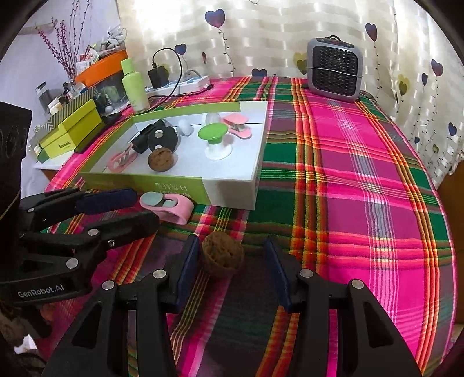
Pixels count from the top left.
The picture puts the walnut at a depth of 11 centimeters.
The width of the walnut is 3 centimeters.
